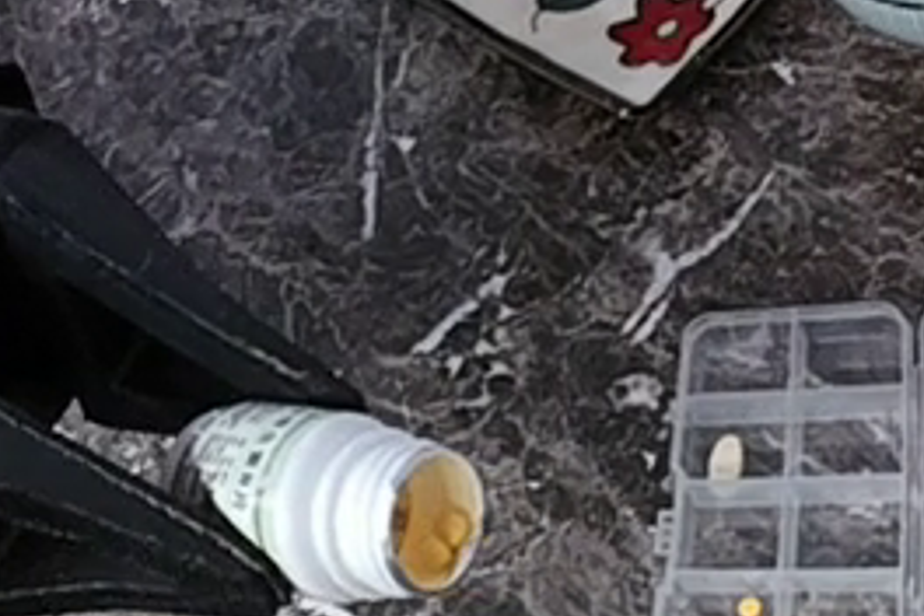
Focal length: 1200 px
Is the uncapped white bottle closer to the camera or farther from it than the organiser box @ [911, 477]? closer
For the uncapped white bottle, the stationary target, which direction must the organiser box @ [911, 477] be moved horizontally in the image? left
Is the uncapped white bottle narrow enough to fit between gripper fingers opened all the way to 4 centimeters? yes
